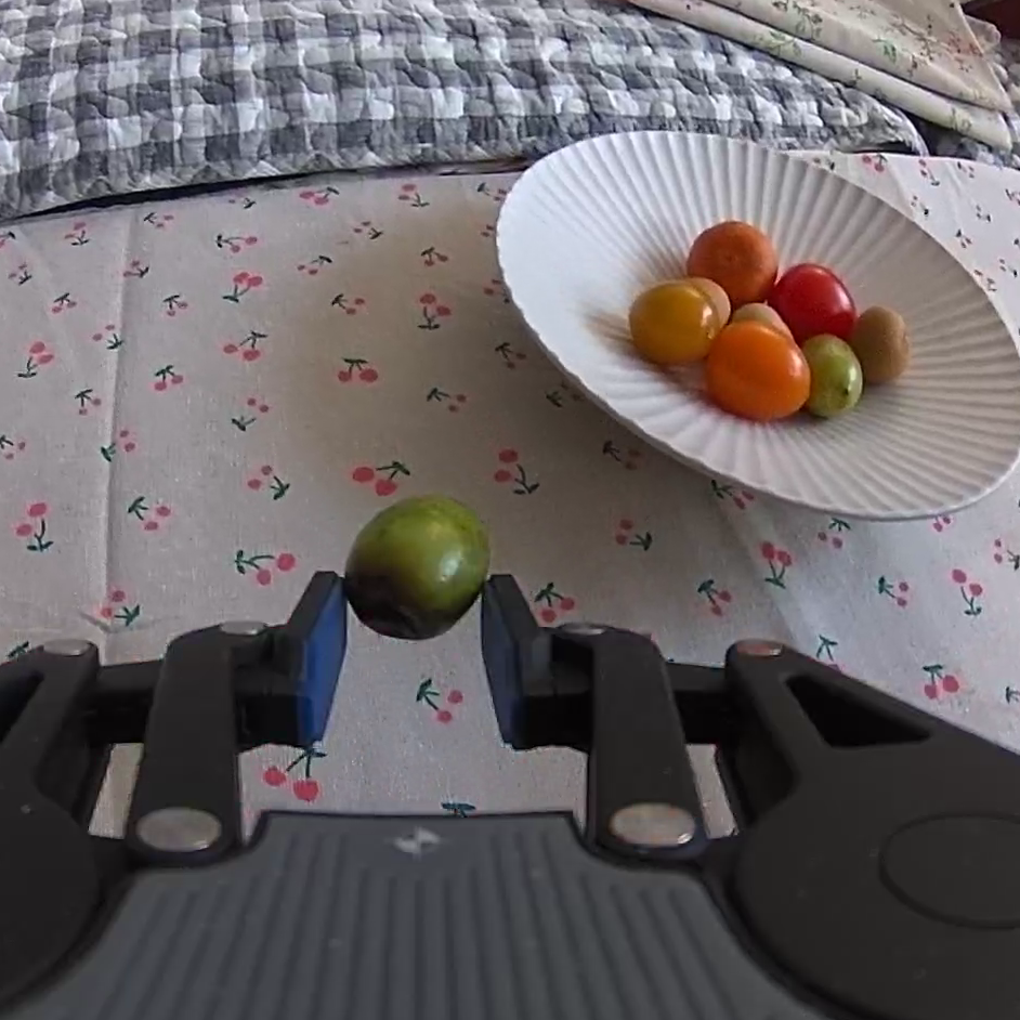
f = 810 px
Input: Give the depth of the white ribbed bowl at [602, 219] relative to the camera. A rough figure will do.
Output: 31cm
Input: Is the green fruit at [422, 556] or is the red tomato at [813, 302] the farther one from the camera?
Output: the red tomato
